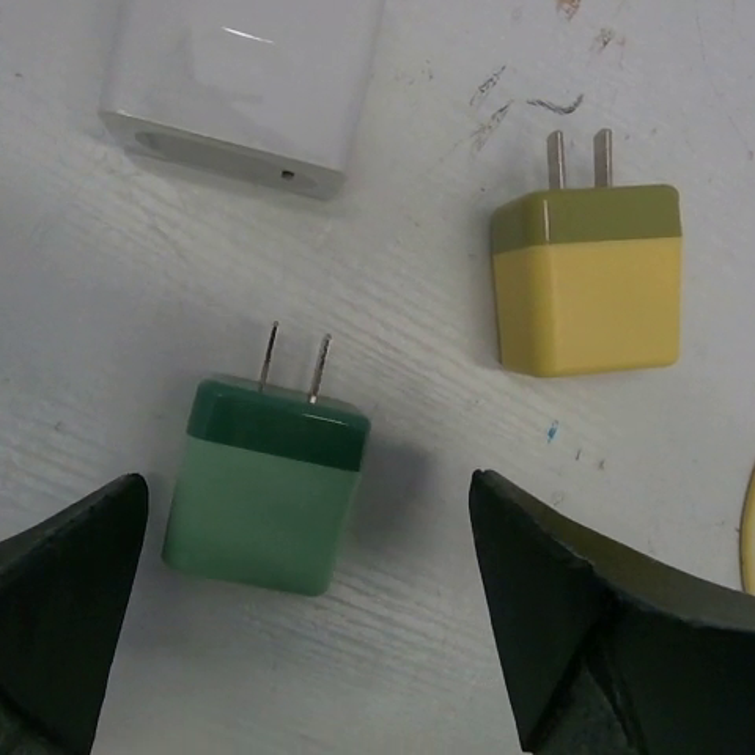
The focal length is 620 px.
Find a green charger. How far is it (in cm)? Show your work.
Position in the image: (272, 460)
Endpoints: (187, 438), (358, 476)
Size in pixels = sqrt((358 - 187)^2 + (476 - 438)^2) = 175 px
Real size ≈ 3.9 cm
Distance = focal length * real size / size in pixels = 620 * 3.9 / 175 = 13.8 cm
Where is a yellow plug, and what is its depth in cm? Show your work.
Position in the image: (587, 260)
Endpoints: (492, 258), (680, 246)
Size in pixels = sqrt((680 - 492)^2 + (258 - 246)^2) = 188 px
Real size ≈ 4.4 cm
Distance = focal length * real size / size in pixels = 620 * 4.4 / 188 = 14.5 cm
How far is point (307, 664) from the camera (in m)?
0.17
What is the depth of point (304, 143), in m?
0.13
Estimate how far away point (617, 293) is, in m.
0.14
